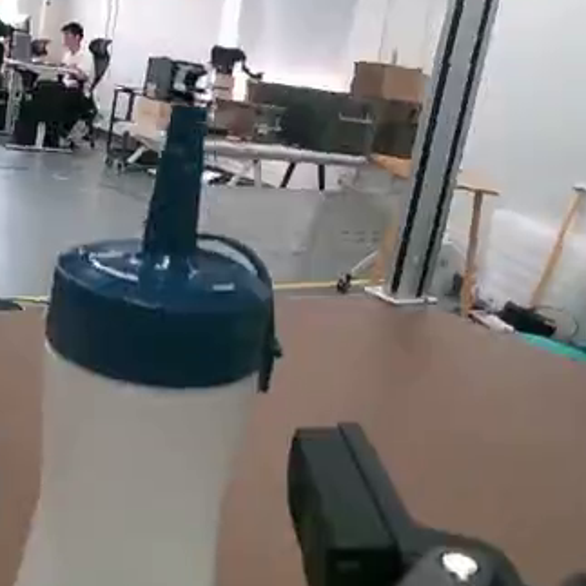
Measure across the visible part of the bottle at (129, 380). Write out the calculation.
Real span ≈ 4.9 cm
Edge pixels: (46, 368), (253, 398)
Span in the image = sqrt((253 - 46)^2 + (398 - 368)^2) = 209 px
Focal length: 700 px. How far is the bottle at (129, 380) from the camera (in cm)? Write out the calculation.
Depth = focal length * real span / span in the image = 700 * 4.9 / 209 = 16.4 cm
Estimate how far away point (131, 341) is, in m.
0.148
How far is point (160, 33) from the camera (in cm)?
642.2
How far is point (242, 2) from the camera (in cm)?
589.4
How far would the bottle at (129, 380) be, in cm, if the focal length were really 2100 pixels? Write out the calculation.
Depth = focal length * real span / span in the image = 2100 * 4.9 / 209 = 49.2 cm
